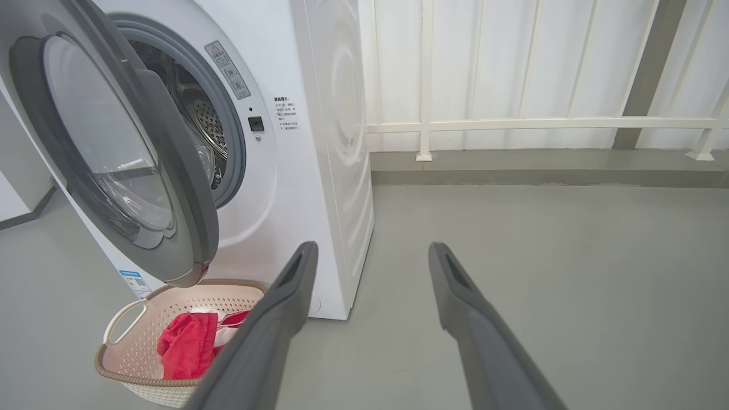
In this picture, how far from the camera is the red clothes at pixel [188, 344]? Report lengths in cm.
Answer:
42.5cm
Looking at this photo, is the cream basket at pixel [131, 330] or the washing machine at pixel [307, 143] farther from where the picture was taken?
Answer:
the cream basket
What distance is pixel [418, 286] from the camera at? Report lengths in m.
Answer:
0.680m
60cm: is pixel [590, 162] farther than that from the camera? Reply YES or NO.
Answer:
YES
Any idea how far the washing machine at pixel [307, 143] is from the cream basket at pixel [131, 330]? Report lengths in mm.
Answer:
501mm
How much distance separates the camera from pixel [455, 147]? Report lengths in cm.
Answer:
124.8cm
